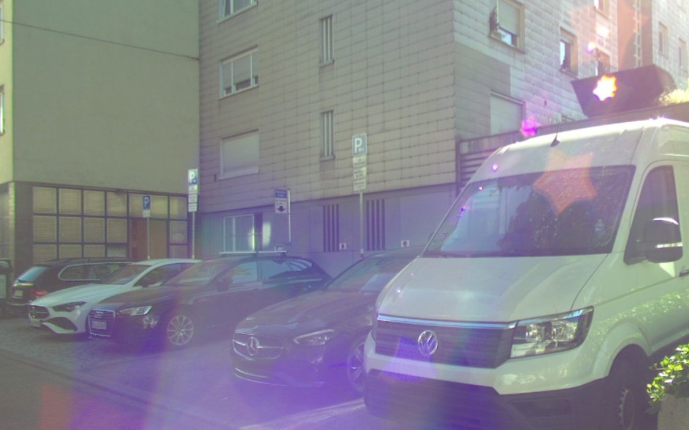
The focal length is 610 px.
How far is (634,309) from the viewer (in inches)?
155

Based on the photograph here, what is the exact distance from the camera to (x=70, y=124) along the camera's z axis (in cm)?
2090

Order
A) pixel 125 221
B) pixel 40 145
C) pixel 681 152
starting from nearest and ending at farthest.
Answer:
pixel 681 152 < pixel 40 145 < pixel 125 221

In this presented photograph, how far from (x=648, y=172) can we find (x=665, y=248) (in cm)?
66

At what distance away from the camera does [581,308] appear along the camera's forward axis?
3548mm

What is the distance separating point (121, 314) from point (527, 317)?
778 cm

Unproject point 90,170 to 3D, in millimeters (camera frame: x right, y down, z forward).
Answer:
(-8141, -1376, 21173)

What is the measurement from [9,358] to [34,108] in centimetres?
1197

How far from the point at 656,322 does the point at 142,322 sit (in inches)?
306

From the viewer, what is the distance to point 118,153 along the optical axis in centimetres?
2186

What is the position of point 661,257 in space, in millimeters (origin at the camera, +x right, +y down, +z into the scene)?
(2298, 298, 4167)

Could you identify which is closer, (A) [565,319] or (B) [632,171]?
(A) [565,319]

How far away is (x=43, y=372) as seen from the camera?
902cm

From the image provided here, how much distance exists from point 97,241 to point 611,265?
20215mm

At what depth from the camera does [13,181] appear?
19.7 meters

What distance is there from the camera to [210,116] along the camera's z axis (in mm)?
23256

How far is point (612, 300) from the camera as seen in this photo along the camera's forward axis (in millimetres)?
3755

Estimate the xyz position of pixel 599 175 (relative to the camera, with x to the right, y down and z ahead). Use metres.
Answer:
(2.16, -0.33, 4.95)

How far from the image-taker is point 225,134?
73.5ft

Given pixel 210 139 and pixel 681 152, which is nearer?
pixel 681 152

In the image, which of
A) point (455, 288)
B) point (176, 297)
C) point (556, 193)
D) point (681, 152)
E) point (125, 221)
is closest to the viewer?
point (455, 288)

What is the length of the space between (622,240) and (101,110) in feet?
67.0

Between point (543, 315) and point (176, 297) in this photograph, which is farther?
point (176, 297)
